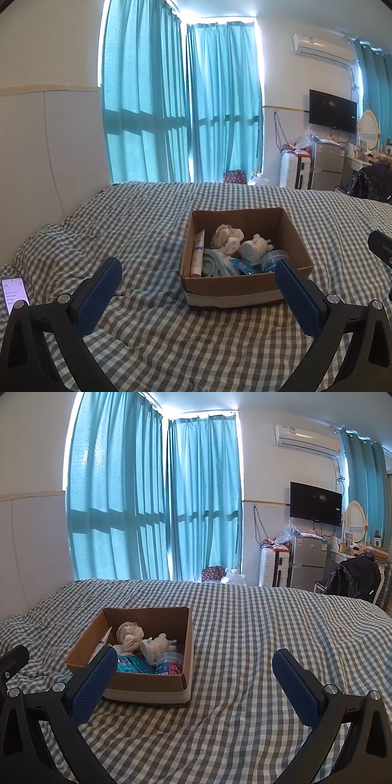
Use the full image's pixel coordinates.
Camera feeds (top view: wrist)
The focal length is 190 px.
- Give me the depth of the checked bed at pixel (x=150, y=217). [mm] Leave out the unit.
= 575
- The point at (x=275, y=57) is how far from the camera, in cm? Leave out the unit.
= 163.2
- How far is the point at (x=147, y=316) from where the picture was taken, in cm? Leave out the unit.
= 26.2
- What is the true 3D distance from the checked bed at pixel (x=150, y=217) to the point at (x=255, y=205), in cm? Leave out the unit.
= 34.1
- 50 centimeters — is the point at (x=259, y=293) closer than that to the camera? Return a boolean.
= True
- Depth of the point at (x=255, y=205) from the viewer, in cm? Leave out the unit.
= 58.0
